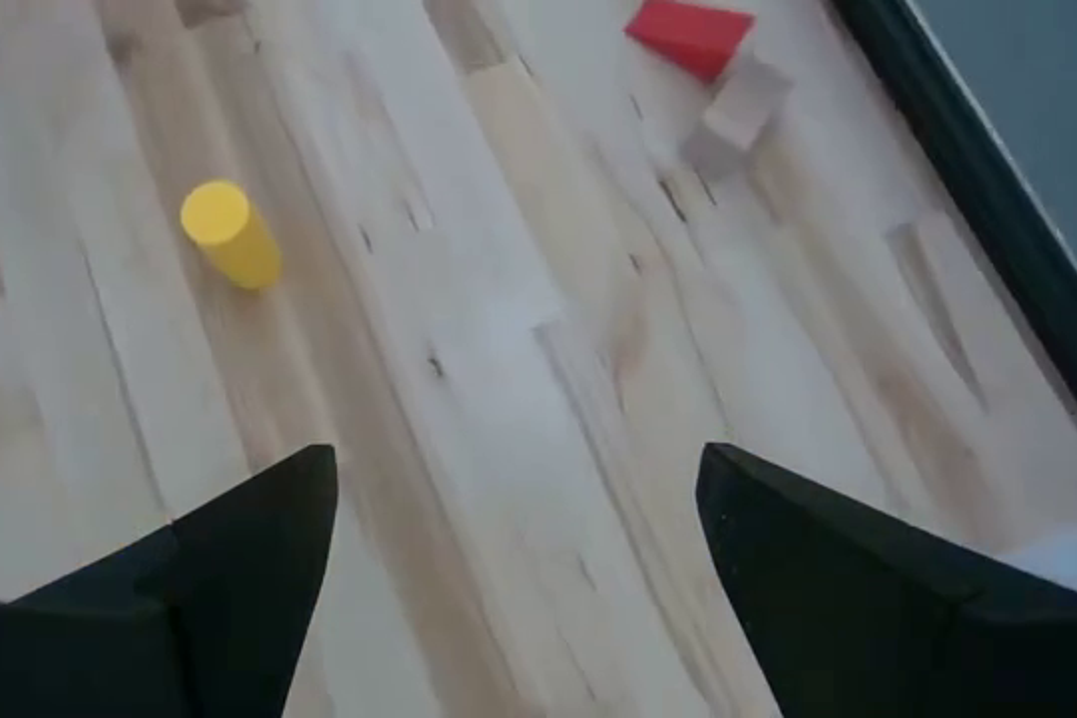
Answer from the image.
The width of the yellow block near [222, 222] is 2.9 cm.
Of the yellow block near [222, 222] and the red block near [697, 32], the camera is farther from the red block.
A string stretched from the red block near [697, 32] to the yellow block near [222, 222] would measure 27.3 cm.
